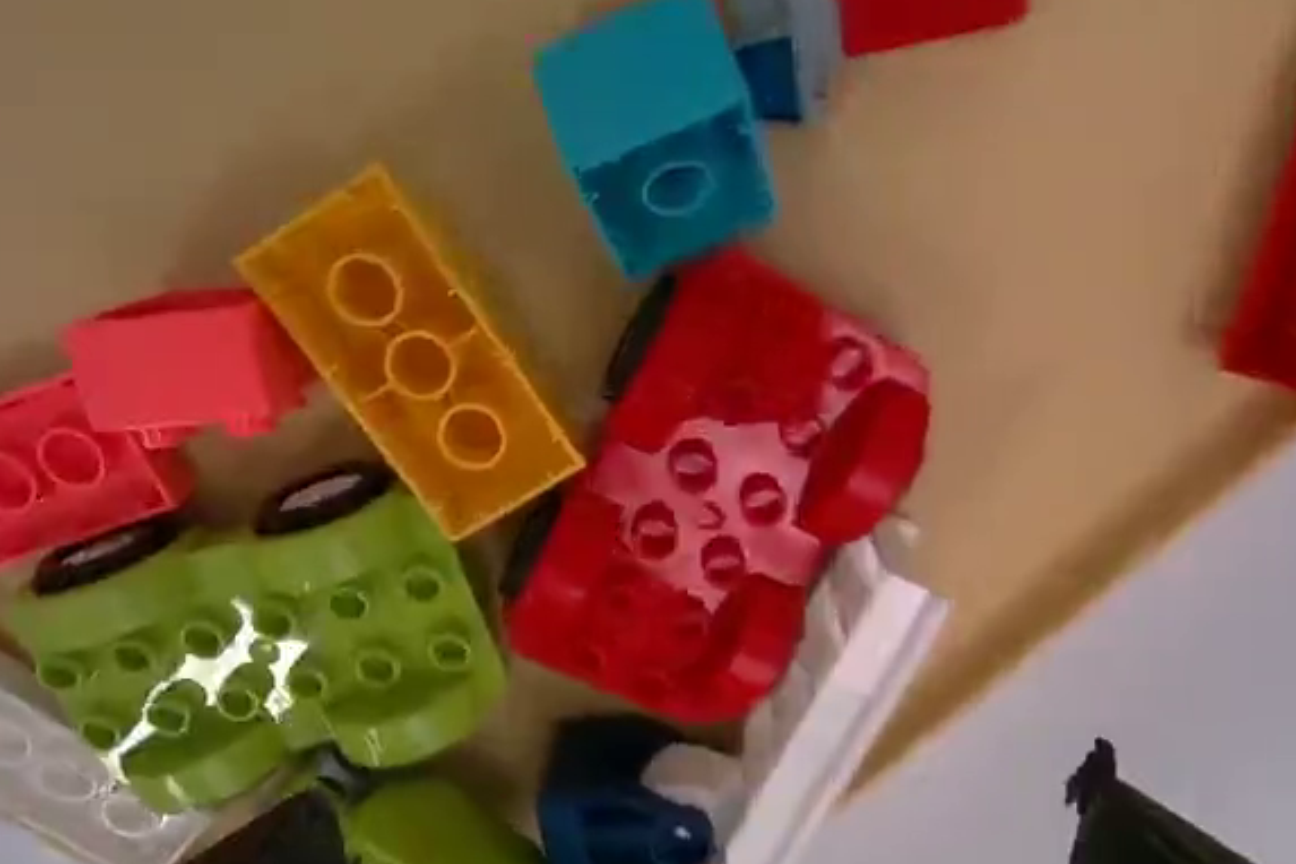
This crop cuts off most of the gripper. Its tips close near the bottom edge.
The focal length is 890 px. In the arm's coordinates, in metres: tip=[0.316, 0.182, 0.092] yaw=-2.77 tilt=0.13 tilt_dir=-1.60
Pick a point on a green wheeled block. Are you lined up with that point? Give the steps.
Green wheeled block: pixel (261, 643)
Going straight down, the gripper lands at: (686, 539)
Offset right in the image ≈ -0.090 m
Offset up in the image ≈ -0.022 m
Image right, in the arm's axes = (cos(yaw), sin(yaw)) = (cos(-2.77), sin(-2.77)) = (-0.932, -0.363)
Image up, in the arm's axes = (-sin(yaw), cos(yaw)) = (0.363, -0.932)
Move = offset right × image right + offset up × image up = -0.090 × (-0.932, -0.363) + (-0.022) × (0.363, -0.932) = (0.076, 0.053) m
Goal = tip + move = (0.316, 0.182) + (0.076, 0.053) = (0.392, 0.235) m
Distance to move = √(0.076² + 0.053²) = 0.093 m
Lined up (within 0.02 m)? 0.093 ≥ 0.02, so no
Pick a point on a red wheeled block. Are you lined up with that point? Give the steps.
Red wheeled block: pixel (700, 505)
Going straight down, the gripper lands at: (686, 539)
Offset right in the image ≈ 0.003 m
Offset up in the image ≈ 0.007 m
Image right, in the arm's axes = (cos(yaw), sin(yaw)) = (cos(-2.77), sin(-2.77)) = (-0.932, -0.363)
Image up, in the arm's axes = (-sin(yaw), cos(yaw)) = (0.363, -0.932)
Move = offset right × image right + offset up × image up = 0.003 × (-0.932, -0.363) + 0.007 × (0.363, -0.932) = (0.000, -0.008) m
Goal = tip + move = (0.316, 0.182) + (0.000, -0.008) = (0.316, 0.174) m
Distance to move = √(0.000² + (-0.008)²) = 0.008 m
Lined up (within 0.02 m)? 0.008 < 0.02, so yes
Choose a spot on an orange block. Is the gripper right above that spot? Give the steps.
Orange block: pixel (417, 358)
Going straight down, the gripper lands at: (686, 539)
Offset right in the image ≈ -0.051 m
Offset up in the image ≈ 0.038 m
Image right, in the arm's axes = (cos(yaw), sin(yaw)) = (cos(-2.77), sin(-2.77)) = (-0.932, -0.363)
Image up, in the arm's axes = (-sin(yaw), cos(yaw)) = (0.363, -0.932)
Move = offset right × image right + offset up × image up = -0.051 × (-0.932, -0.363) + 0.038 × (0.363, -0.932) = (0.061, -0.017) m
Goal = tip + move = (0.316, 0.182) + (0.061, -0.017) = (0.377, 0.165) m
Distance to move = √(0.061² + (-0.017)²) = 0.063 m
Lined up (within 0.02 m)? 0.063 ≥ 0.02, so no
